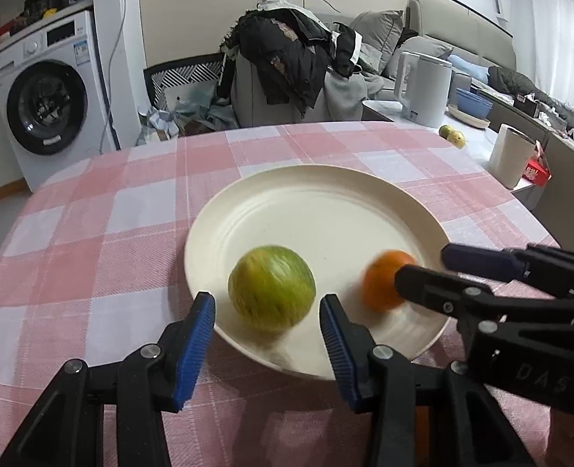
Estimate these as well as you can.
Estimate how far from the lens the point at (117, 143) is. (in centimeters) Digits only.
109.9
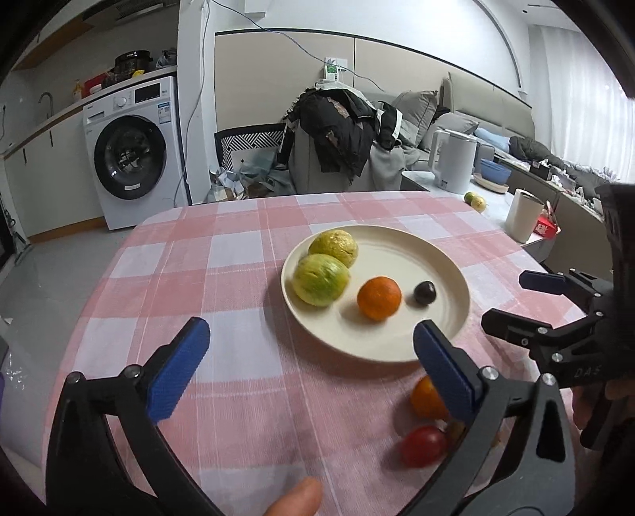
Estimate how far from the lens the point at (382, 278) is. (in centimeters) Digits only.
21.4
